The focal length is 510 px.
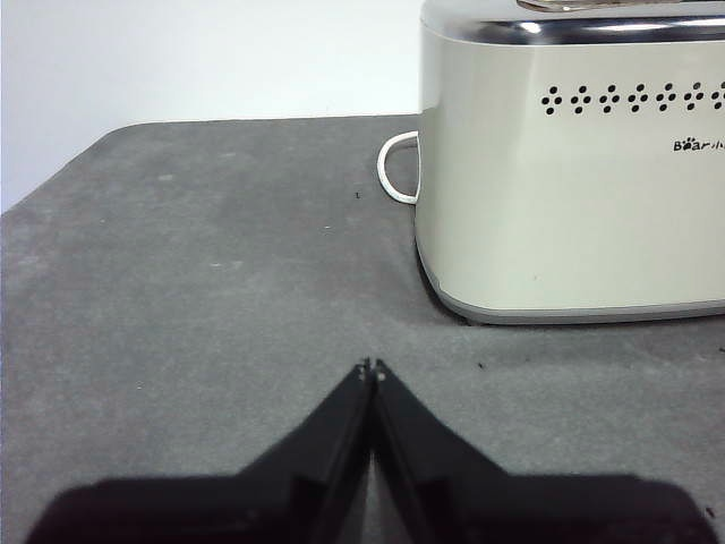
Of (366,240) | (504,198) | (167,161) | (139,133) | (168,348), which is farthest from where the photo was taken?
(139,133)

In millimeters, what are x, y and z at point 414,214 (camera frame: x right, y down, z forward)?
(40, -54, 478)

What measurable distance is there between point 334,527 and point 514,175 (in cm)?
22.0

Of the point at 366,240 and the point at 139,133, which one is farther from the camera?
the point at 139,133

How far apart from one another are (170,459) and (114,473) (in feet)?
0.09

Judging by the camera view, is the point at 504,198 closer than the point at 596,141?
No

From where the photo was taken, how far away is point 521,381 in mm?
292

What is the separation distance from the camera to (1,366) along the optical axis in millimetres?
324

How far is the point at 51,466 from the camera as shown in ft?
0.85

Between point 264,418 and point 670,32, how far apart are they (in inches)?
10.62

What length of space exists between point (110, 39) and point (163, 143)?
0.16m

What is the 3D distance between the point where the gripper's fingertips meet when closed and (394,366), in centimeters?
17.7

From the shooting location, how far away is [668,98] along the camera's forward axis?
0.790ft

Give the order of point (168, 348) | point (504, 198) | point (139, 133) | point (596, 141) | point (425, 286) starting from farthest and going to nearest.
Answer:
point (139, 133), point (425, 286), point (168, 348), point (504, 198), point (596, 141)

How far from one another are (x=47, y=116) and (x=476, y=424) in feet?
2.52

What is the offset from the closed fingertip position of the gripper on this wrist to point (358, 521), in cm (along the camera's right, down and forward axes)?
(-0.2, 2.3, -2.9)

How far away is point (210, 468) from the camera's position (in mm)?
255

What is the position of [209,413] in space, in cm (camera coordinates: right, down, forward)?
(-8.9, 7.7, 28.4)

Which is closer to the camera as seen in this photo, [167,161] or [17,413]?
[17,413]

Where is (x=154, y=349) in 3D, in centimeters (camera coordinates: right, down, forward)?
(-13.9, 4.9, 33.2)

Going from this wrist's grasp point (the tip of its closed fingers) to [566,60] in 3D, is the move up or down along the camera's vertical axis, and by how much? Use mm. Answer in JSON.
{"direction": "up", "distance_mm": 122}

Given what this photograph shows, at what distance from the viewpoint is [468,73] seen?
0.822 ft

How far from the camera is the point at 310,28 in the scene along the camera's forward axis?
695 millimetres

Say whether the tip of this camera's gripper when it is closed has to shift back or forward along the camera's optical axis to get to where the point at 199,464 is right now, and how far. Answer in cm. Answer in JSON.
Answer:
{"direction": "forward", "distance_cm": 12.4}

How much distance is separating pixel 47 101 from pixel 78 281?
470mm

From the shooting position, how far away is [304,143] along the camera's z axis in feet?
2.17

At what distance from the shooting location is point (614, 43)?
0.23m
